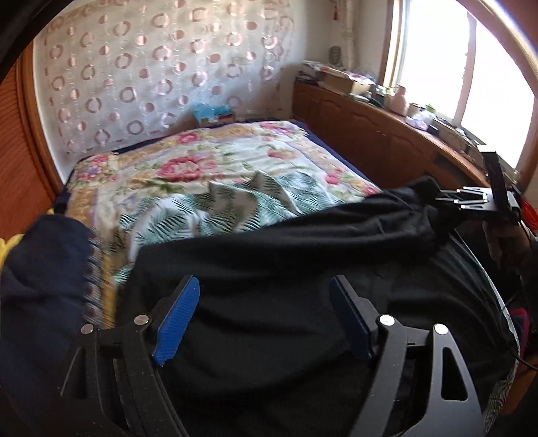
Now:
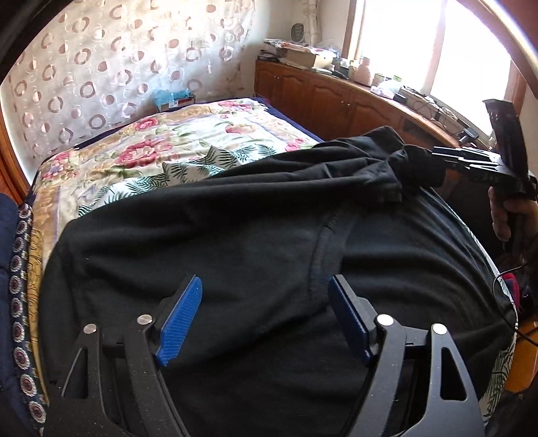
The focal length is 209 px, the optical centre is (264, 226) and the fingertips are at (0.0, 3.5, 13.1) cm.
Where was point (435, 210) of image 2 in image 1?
[461, 257]
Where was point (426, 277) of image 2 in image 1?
[445, 317]
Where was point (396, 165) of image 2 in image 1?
[432, 217]
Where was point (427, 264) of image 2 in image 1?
[447, 306]
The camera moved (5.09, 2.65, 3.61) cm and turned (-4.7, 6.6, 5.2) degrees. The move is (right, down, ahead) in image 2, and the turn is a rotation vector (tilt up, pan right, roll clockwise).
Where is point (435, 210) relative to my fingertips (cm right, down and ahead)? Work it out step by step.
In image 1: (461, 257)
Lens distortion: too large to triangulate
Depth ≈ 20.7 cm
Right of the camera ≈ 22.8 cm
Down from the camera ≈ -2.1 cm
Offset = (right, down, depth) − fingertips = (22.8, -2.1, 20.7) − (0.0, 3.5, 13.1) = (22.8, -5.6, 7.6) cm
Between the fingers? no
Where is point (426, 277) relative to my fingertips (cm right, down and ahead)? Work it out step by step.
In image 1: (445, 317)
Lens distortion: too large to triangulate
Depth ≈ 14.8 cm
Right of the camera ≈ 15.3 cm
Down from the camera ≈ 4.8 cm
Offset = (right, down, depth) − fingertips = (15.3, 4.8, 14.8) − (0.0, 3.5, 13.1) = (15.3, 1.3, 1.7) cm
Between the fingers? no
